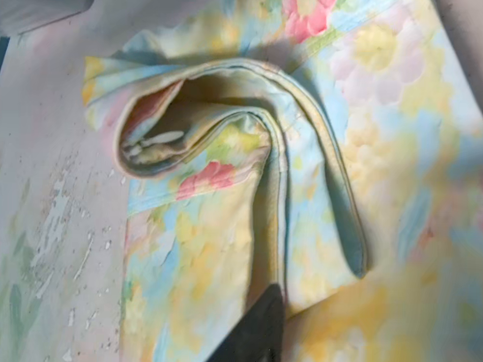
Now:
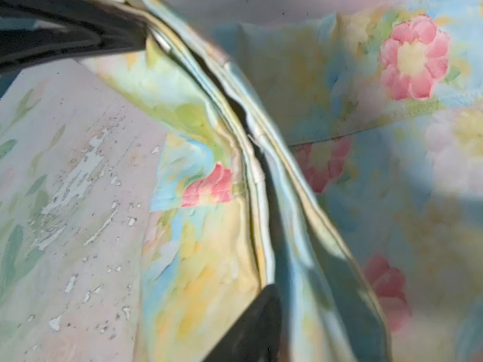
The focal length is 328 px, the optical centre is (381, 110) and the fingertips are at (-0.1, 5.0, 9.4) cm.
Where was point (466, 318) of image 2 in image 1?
[401, 221]
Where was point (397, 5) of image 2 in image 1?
out of view
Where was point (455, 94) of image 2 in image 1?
[348, 17]
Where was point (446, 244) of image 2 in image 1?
[371, 162]
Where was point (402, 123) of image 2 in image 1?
[308, 63]
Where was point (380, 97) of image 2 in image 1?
[286, 46]
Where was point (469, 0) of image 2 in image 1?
out of view
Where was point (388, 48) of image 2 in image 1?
out of view
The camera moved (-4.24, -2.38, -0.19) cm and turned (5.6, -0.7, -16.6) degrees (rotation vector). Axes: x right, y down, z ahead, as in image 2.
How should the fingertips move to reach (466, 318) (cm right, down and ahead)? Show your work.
Same point in image 1: (401, 221)
Lens distortion: small
Without the rotation = (401, 221) rotated by (-5.6, 0.7, 16.6) degrees = (367, 259)
Parallax in x = 367 - 466 = -99 px
Pixels from centre = 367 - 381 = -14 px
Depth = (focal length × move right - pixels from centre × move ahead) / parallax = (328 × (-4.24) - (-14) × (-0.19)) / (-99) = (-1390.72 - 2.66) / (-99) = -1393.38 / (-99) = 14.1 cm
Right of the camera ≈ 3.6 cm
Down from the camera ≈ 8.4 cm
Offset = (right, down, depth) - fingertips = (3.6, 8.4, 14.1) - (-0.1, 5.0, 9.4) = (3.7, 3.4, 4.7) cm
Would the fingertips close on that exact spot? no
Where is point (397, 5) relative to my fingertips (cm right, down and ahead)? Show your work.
Same point in image 1: out of view, so can't triangulate
Estimated depth ≈ 22.7 cm
Right of the camera ≈ 1.1 cm
Down from the camera ≈ -6.8 cm
Offset = (right, down, depth) - fingertips = (1.1, -6.8, 22.7) - (-0.1, 5.0, 9.4) = (1.2, -11.8, 13.3) cm
Would the fingertips close on that exact spot? no
